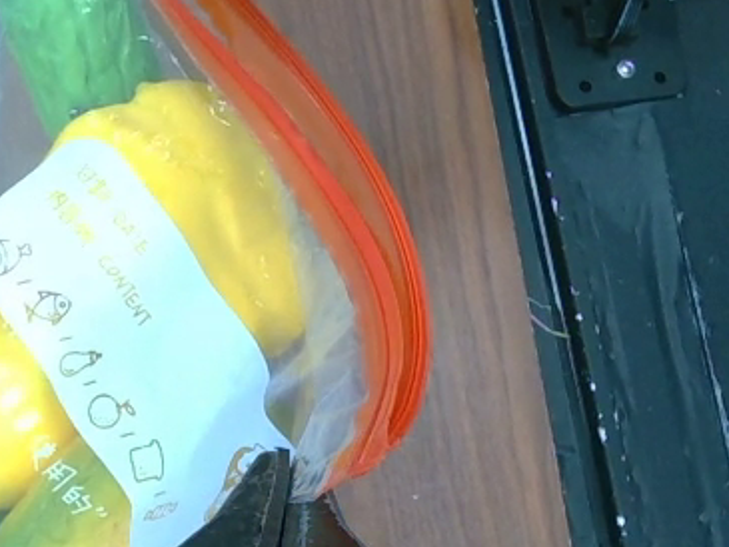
The direct distance between the surface at x=524, y=382 and the surface at x=630, y=24 works out to 7.5 in.
The direct distance between the surface at x=452, y=12 and the surface at x=636, y=246 works out to 5.9 in.
The direct distance between the surface at x=672, y=306 and the surface at x=50, y=226 works out to 11.8 in.
